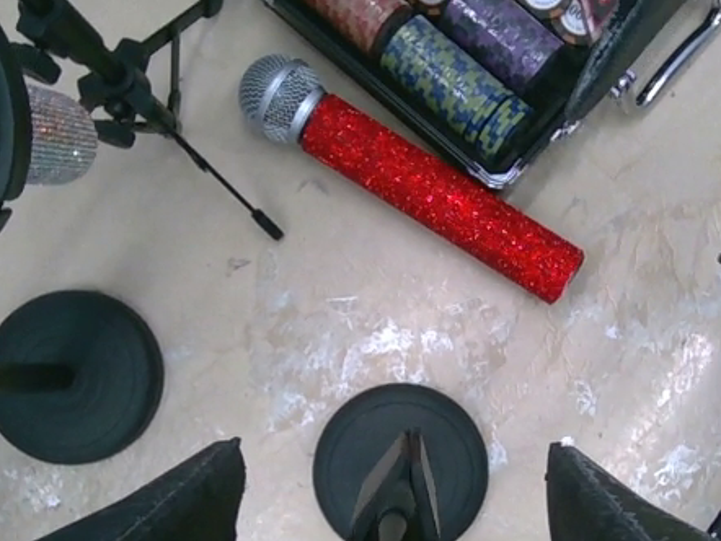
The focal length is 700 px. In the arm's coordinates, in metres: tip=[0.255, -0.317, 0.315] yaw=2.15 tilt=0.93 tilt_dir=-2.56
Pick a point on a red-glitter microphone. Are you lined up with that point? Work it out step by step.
Red-glitter microphone: at (297, 114)
Spot straight below the gripper: (393, 456)
Error right in the picture ≈ -0.069 m
Error up in the picture ≈ 0.179 m
Picture right, in the arm's axes = (cos(yaw), sin(yaw)) = (cos(2.15), sin(2.15)) = (-0.547, 0.837)
Picture up, in the arm's axes = (-sin(yaw), cos(yaw)) = (-0.837, -0.547)
Move = error right × picture right + error up × picture up = -0.069 × (-0.547, 0.837) + 0.179 × (-0.837, -0.547) = (-0.112, -0.156) m
New position = tip + move = (0.255, -0.317) + (-0.112, -0.156) = (0.143, -0.473) m
Length of the move = √((-0.112)² + (-0.156)²) = 0.192 m
Lined up (within 0.02 m)? 0.192 ≥ 0.02, so no
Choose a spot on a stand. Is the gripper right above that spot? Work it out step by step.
Stand: at (62, 380)
Spot straight below the gripper: (393, 456)
Error right in the picture ≈ -0.211 m
Error up in the picture ≈ 0.023 m
Picture right, in the arm's axes = (cos(yaw), sin(yaw)) = (cos(2.15), sin(2.15)) = (-0.547, 0.837)
Picture up, in the arm's axes = (-sin(yaw), cos(yaw)) = (-0.837, -0.547)
Move = error right × picture right + error up × picture up = -0.211 × (-0.547, 0.837) + 0.023 × (-0.837, -0.547) = (0.096, -0.189) m
New position = tip + move = (0.255, -0.317) + (0.096, -0.189) = (0.351, -0.506) m
Length of the move = √(0.096² + (-0.189)²) = 0.212 m
Lined up (within 0.02 m)? 0.212 ≥ 0.02, so no
